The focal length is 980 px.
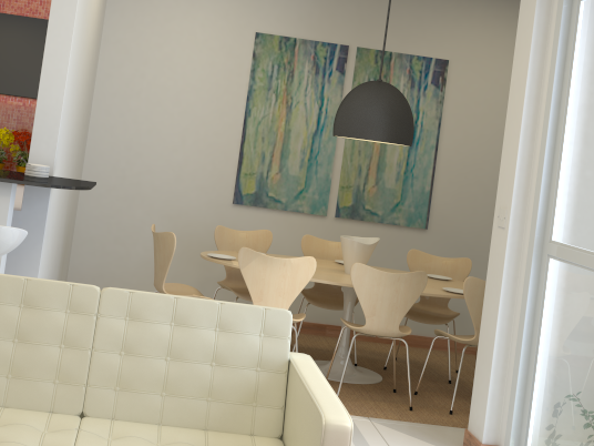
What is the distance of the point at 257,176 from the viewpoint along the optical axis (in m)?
8.52

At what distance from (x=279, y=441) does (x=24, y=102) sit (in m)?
5.16

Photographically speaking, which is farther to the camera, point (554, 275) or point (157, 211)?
point (157, 211)

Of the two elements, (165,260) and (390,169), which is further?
(390,169)

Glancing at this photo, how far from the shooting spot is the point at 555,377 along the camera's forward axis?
5.23m

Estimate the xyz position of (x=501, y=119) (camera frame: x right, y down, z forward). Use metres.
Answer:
(1.81, -0.93, 8.80)

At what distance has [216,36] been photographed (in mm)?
8380

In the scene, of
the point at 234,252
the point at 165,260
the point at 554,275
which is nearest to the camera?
the point at 554,275

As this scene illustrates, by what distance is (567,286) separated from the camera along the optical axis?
17.0 feet

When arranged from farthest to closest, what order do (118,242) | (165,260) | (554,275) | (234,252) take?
1. (118,242)
2. (234,252)
3. (165,260)
4. (554,275)

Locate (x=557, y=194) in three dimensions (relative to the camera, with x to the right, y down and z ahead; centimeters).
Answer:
(140, -16, 540)

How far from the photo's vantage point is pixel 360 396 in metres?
6.80

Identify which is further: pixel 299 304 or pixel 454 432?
pixel 299 304

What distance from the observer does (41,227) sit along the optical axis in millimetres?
5896

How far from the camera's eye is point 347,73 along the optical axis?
857 centimetres

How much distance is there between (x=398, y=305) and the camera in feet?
21.5

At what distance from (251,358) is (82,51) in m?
3.36

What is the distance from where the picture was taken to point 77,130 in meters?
7.12

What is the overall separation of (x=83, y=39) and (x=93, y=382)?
3.31 metres

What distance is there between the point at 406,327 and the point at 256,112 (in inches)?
101

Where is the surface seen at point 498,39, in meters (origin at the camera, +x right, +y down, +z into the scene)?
(1.79, -1.63, 8.73)

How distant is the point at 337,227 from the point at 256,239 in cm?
103

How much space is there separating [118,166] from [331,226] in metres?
1.93
